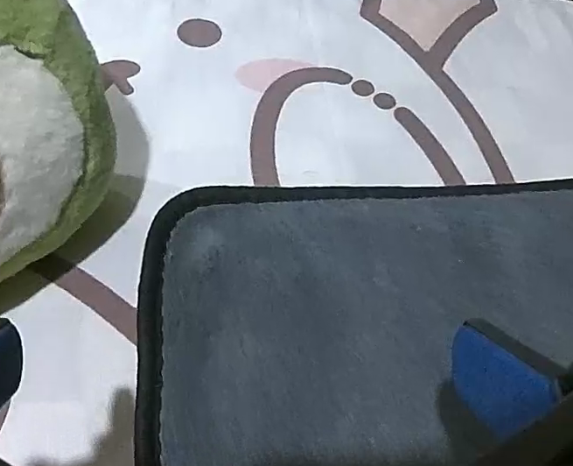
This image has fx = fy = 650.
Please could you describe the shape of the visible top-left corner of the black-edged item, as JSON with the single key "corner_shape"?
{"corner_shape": "rounded"}
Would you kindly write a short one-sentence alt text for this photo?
A gripper with blue fingertips hovers over a grey mat and a green and white soft toy on a cartoon-printed surface.
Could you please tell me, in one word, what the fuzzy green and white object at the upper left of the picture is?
Plush
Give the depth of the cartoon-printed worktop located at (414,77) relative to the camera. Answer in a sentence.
The cartoon-printed worktop located at (414,77) has a depth from the camera of 34.5 centimetres.
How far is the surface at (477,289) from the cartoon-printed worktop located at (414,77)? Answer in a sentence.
As the crow flies, the surface at (477,289) to the cartoon-printed worktop located at (414,77) is 13.7 centimetres.
